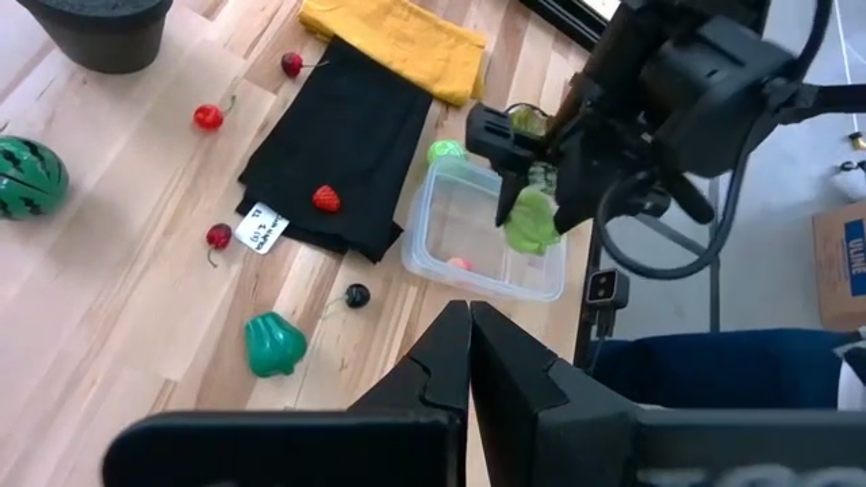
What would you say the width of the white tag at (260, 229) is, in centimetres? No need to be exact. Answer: 4 centimetres
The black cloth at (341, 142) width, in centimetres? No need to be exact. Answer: 15 centimetres
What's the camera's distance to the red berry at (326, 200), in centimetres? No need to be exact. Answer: 44 centimetres
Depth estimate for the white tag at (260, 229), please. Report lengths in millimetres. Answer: 425 millimetres
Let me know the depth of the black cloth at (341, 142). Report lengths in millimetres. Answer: 485 millimetres
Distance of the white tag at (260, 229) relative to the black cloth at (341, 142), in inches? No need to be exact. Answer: 5 inches
